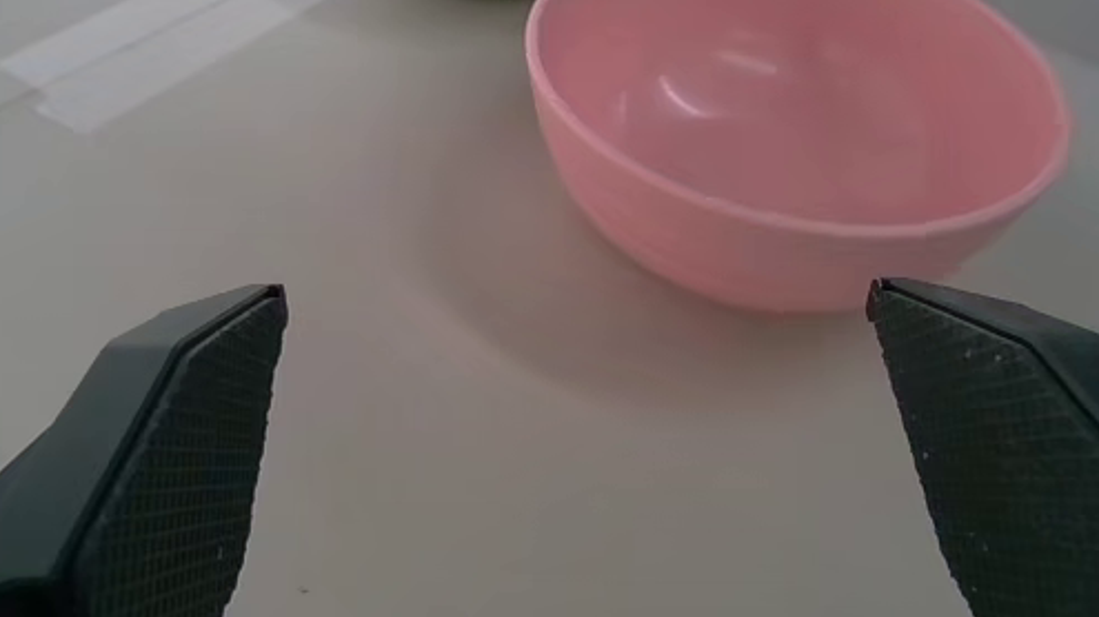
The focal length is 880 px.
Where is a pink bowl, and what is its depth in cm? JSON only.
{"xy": [800, 120], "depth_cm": 27.5}
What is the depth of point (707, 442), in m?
0.200
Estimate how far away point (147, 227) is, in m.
0.249
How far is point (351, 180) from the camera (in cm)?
26.2
